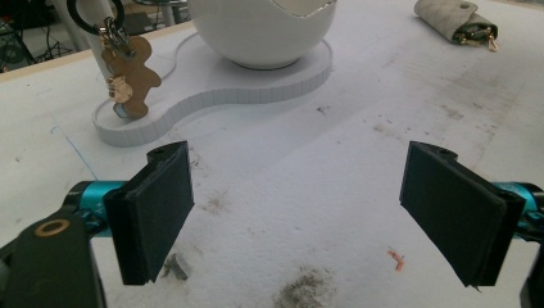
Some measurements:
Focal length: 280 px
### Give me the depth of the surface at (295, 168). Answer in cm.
19.0 centimeters

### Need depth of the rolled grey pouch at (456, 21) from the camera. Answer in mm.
345 millimeters

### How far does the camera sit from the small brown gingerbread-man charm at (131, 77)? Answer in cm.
19.0 centimeters

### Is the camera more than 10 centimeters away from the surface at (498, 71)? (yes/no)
yes

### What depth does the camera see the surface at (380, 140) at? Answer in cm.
21.2 centimeters

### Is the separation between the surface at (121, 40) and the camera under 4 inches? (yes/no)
no

